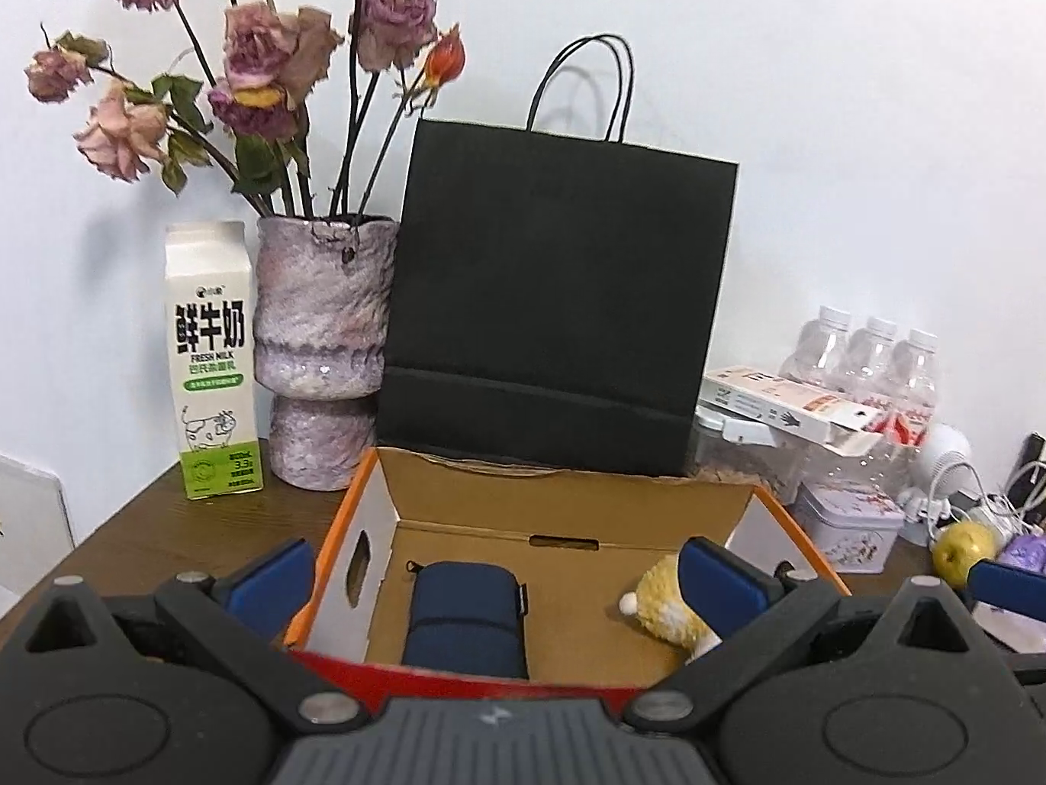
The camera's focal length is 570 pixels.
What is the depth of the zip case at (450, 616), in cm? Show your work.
Actual size ≈ 6.9 cm
Edges: (409, 612), (523, 623)
Size in pixels = √((523 − 409)² + (623 − 612)²) = 115 px
Depth = focal length × actual size / size in pixels = 570 × 6.9 / 115 = 34.2 cm
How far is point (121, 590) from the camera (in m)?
0.32
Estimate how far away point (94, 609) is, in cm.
7.1
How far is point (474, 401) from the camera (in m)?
0.45
